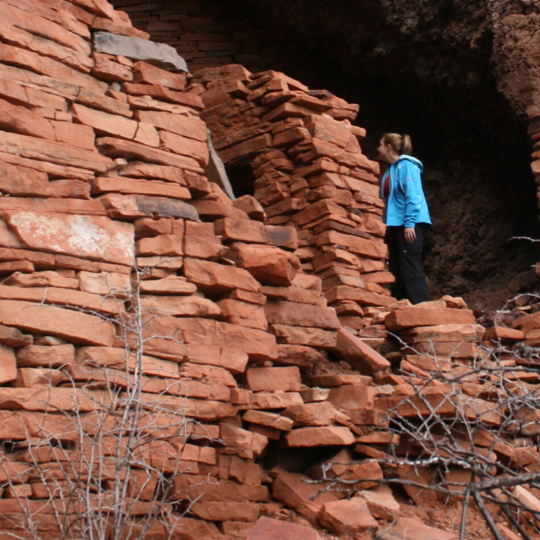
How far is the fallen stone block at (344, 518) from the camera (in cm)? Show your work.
Opposite edges: (318, 521), (371, 513)
True size ~ 19.2 cm
Size in the image = sqrt((371 - 318)**2 + (521 - 513)**2) = 54 px
Focal length ~ 950 px
Distance = focal length * true size / size in the image = 950 * 19.2 / 54 = 337.8 cm
